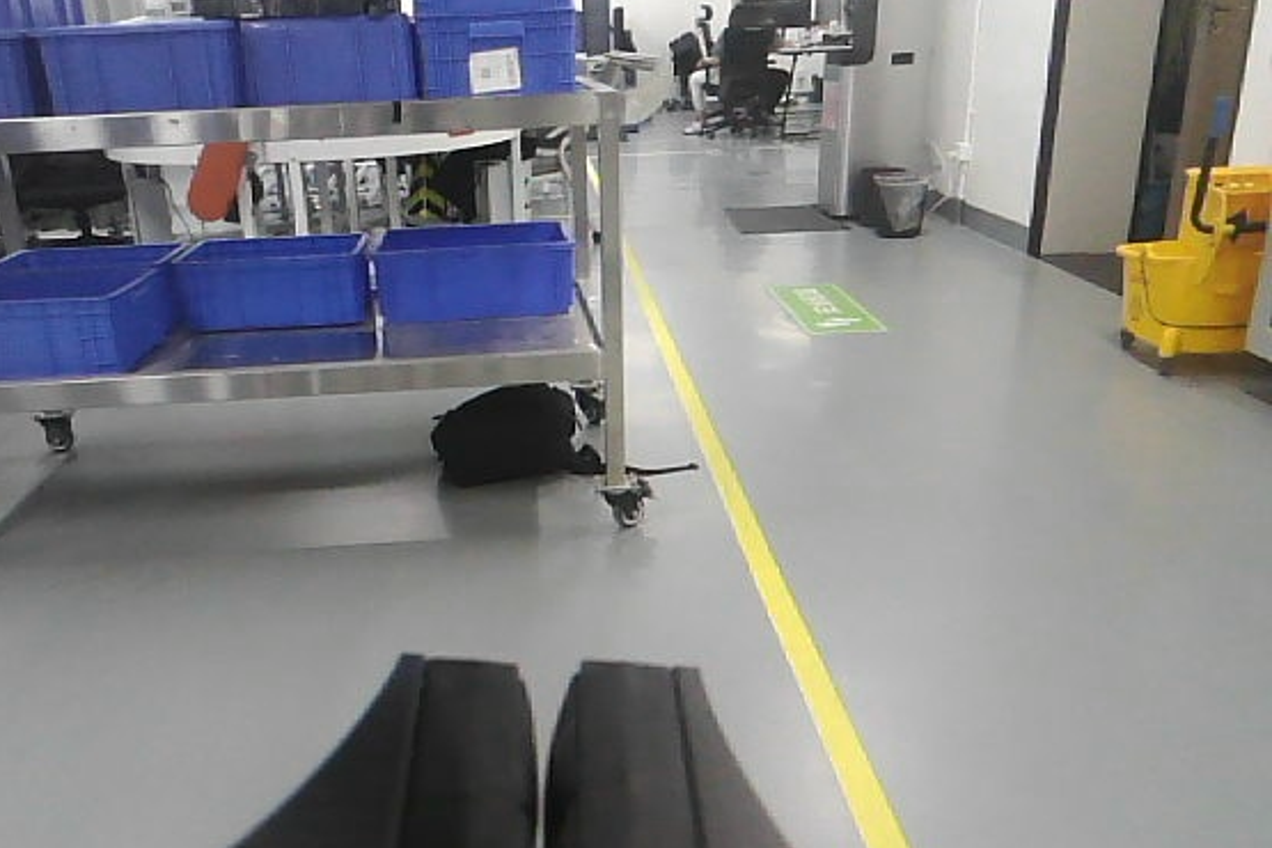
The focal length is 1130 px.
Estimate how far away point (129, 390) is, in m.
2.191
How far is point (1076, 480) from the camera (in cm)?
246.4
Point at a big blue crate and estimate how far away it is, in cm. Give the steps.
Position in the image: (480, 271)
Edges: (377, 277), (574, 267)
Apparent size = sqrt((574 - 377)^2 + (277 - 267)^2) = 197 px
Real size ≈ 43.8 cm
Distance = focal length * real size / apparent size = 1130 * 43.8 / 197 = 251.2 cm
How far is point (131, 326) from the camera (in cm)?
227.9
